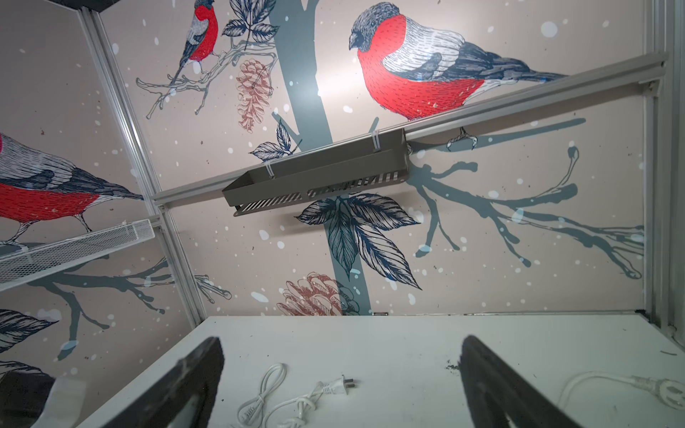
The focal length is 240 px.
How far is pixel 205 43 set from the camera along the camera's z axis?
644 mm

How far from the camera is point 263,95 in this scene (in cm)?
63.2

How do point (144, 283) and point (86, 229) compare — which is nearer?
point (86, 229)

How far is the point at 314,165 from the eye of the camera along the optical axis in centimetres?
55.8

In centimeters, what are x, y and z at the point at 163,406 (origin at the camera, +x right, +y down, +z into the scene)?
(-4.8, 4.9, 6.4)

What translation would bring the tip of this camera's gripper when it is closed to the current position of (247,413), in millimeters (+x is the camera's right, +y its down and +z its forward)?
(-172, 299, 345)

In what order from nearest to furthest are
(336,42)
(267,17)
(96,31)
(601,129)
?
(601,129) → (336,42) → (267,17) → (96,31)

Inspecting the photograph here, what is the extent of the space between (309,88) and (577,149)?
0.569 metres

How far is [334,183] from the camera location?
44.5cm

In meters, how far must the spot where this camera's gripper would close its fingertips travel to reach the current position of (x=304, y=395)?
0.465

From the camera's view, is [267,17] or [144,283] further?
[144,283]

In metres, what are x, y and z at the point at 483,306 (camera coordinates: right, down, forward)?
(0.338, 0.215, 0.573)

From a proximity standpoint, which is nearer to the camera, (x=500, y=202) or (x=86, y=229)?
(x=500, y=202)

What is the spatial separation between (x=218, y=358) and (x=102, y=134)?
3.031 feet

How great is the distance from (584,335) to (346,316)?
0.485m

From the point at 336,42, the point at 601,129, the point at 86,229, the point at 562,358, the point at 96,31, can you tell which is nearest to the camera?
the point at 562,358

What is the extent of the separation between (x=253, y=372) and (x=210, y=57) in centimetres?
75.5

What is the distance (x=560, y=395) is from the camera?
0.354m

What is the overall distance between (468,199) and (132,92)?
100.2 cm

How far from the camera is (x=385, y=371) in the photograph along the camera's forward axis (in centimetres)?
46.4

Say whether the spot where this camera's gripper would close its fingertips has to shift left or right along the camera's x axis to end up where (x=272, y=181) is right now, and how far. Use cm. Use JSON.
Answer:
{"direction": "left", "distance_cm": 13.6}

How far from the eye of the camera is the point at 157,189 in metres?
0.790

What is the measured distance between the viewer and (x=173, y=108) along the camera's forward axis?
71.5cm

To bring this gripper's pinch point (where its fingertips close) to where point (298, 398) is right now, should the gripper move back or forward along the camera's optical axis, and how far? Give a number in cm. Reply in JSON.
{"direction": "forward", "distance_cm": 35.6}

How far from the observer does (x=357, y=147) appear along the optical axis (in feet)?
1.719

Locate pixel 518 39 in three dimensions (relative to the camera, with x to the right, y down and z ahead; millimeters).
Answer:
(326, -296, 443)

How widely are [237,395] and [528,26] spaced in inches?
34.31
